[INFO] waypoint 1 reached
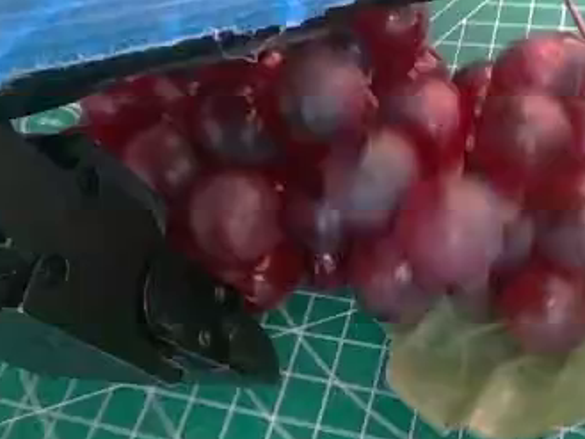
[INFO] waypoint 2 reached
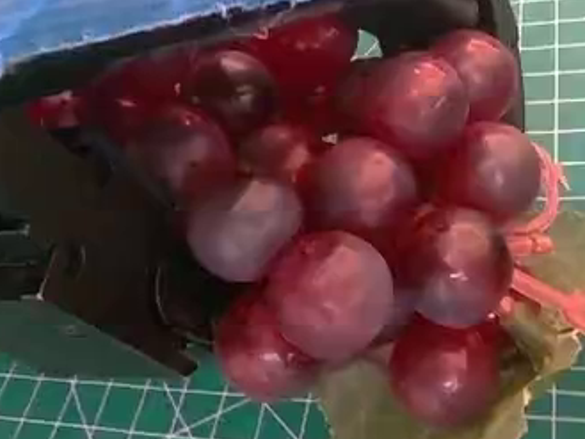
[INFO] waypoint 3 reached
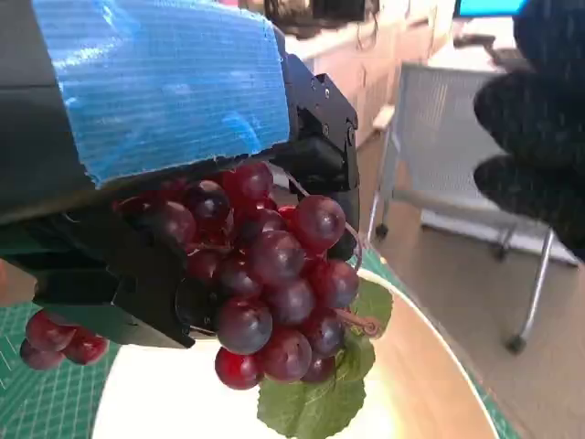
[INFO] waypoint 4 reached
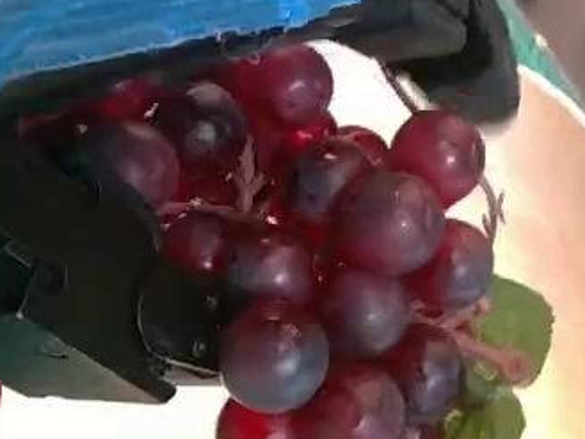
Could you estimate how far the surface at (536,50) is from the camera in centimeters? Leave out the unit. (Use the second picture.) 18.1
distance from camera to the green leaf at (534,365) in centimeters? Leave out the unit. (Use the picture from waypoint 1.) 12.4
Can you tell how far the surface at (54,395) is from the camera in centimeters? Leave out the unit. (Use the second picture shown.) 17.7
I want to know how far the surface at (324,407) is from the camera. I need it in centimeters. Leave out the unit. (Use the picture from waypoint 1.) 15.5
